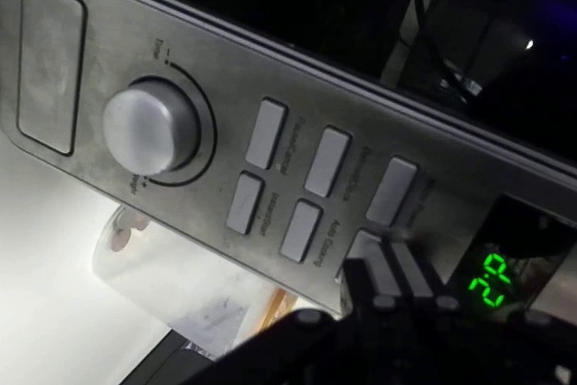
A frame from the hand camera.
[INFO] the round knob measured width: 3.5 cm
[INFO] the display depth estimate: 16.8 cm
[INFO] the round knob at (145, 130) to the display at (516, 250) straight line: 12.5 cm
